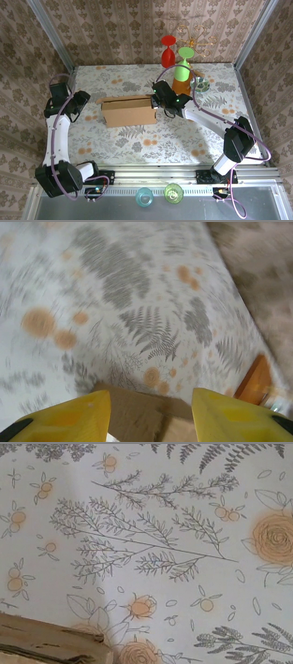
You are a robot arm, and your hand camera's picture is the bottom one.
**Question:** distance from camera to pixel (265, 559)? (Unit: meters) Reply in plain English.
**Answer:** In camera coordinates, pixel (265, 559) has a depth of 0.291 meters.

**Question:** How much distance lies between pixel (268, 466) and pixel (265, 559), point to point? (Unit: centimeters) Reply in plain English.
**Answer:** Straight-line distance, pixel (268, 466) to pixel (265, 559): 8.2 centimeters.

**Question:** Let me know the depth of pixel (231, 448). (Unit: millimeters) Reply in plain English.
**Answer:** The distance between the lens and pixel (231, 448) is 327 millimeters.

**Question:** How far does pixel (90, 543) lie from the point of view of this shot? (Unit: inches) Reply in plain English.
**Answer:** The estimated depth of pixel (90, 543) from the camera is 11.8 inches.

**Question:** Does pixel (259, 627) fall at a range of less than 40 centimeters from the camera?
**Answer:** yes

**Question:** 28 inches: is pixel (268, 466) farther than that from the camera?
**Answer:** no

